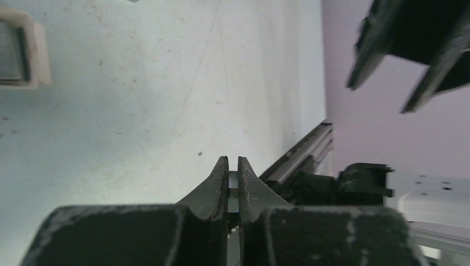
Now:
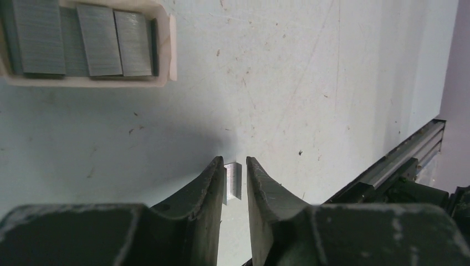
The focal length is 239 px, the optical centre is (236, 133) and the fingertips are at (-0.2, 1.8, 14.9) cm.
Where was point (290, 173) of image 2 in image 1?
[192, 173]
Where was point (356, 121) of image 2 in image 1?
[251, 124]
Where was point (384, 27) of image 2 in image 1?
[264, 47]
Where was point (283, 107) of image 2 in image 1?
[176, 112]
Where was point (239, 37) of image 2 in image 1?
[121, 50]
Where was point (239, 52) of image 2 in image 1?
[123, 63]
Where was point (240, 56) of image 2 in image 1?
[125, 66]
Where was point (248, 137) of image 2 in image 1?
[143, 140]
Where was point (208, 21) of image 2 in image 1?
[86, 34]
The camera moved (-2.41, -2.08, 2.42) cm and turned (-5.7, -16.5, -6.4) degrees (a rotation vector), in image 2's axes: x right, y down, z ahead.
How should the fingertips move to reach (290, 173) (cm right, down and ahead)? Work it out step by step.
Same point in image 1: (192, 173)
Lens distortion: small
With the camera's turn undone = (192, 173) rotated by (5.7, 16.5, 6.4) degrees = (259, 147)
Parallax in x = 259 - 290 = -31 px
Pixels from centre = 259 - 236 = 23 px
Depth = (focal length * move right - pixels from centre * move ahead) / parallax = (239 * (-2.41) - 23 * 2.42) / (-31) = (-575.99 - 55.66) / (-31) = -631.65 / (-31) = 20.4 cm
Right of the camera = (x - centre x) * depth / focal length = (290 - 236) * 20.4 / 239 = 4.6 cm
Down from the camera = (y - centre y) * depth / focal length = (173 - 133) * 20.4 / 239 = 3.4 cm
Offset = (right, down, depth) - fingertips = (4.6, 3.4, 20.4) - (-0.2, 1.8, 14.9) = (4.8, 1.6, 5.5) cm
Is that point where the fingertips would close? no
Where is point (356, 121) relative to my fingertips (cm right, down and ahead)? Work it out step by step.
Same point in image 1: (251, 124)
Lens distortion: small
With the camera's turn undone = (251, 124) rotated by (5.7, 16.5, 6.4) degrees = (326, 104)
Parallax in x = 326 - 356 = -30 px
Pixels from centre = 326 - 236 = 90 px
Depth = (focal length * move right - pixels from centre * move ahead) / parallax = (239 * (-2.41) - 90 * 2.42) / (-30) = (-575.99 - 217.8) / (-30) = -793.79 / (-30) = 26.5 cm
Right of the camera = (x - centre x) * depth / focal length = (356 - 236) * 26.5 / 239 = 13.3 cm
Down from the camera = (y - centre y) * depth / focal length = (121 - 133) * 26.5 / 239 = -1.3 cm
Offset = (right, down, depth) - fingertips = (13.3, -1.3, 26.5) - (-0.2, 1.8, 14.9) = (13.5, -3.1, 11.6) cm
Is that point where the fingertips would close? no
